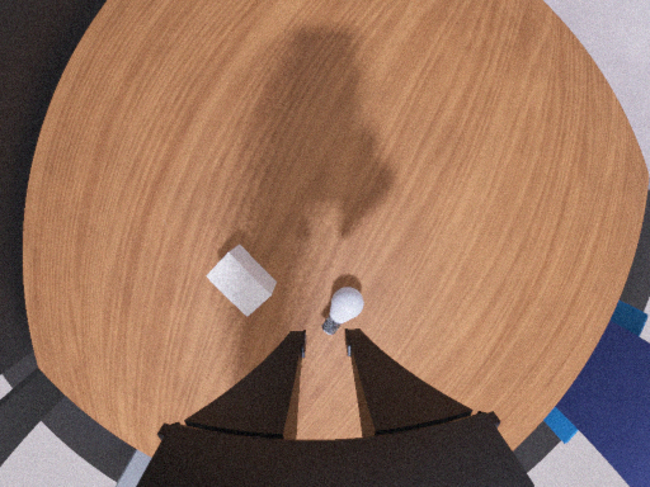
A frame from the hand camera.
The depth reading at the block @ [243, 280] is 17.8 cm.
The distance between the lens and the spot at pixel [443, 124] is 18.8 cm.
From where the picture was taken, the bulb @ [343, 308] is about 18.9 cm away.
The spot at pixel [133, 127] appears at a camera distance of 17.4 cm.
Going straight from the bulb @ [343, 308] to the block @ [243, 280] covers 7.9 cm.
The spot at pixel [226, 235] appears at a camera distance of 20.0 cm.
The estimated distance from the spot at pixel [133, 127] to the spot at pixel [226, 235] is 14.7 cm.
